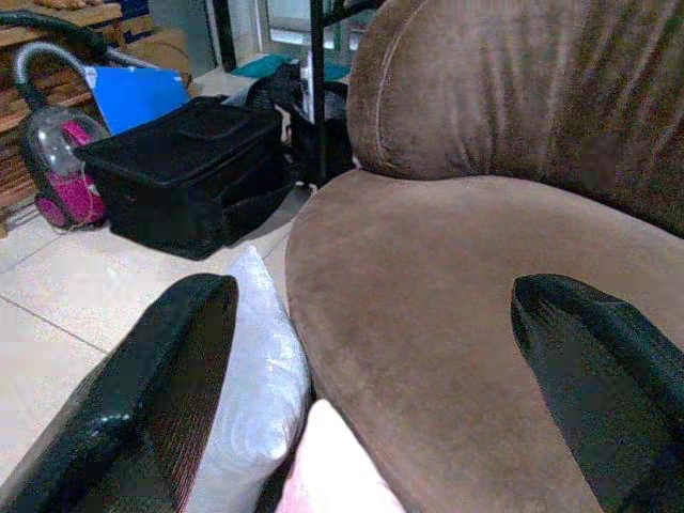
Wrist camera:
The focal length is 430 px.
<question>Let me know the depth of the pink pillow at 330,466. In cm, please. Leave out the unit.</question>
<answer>39</answer>
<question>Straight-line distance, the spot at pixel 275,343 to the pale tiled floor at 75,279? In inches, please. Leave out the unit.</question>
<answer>33</answer>
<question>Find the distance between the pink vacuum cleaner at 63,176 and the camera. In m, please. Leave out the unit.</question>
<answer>1.10</answer>
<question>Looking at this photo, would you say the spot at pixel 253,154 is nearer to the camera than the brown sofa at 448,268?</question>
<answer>No</answer>
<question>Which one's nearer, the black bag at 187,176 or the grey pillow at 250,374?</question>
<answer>grey pillow</answer>
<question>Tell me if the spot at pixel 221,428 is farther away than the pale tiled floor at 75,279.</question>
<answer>No</answer>
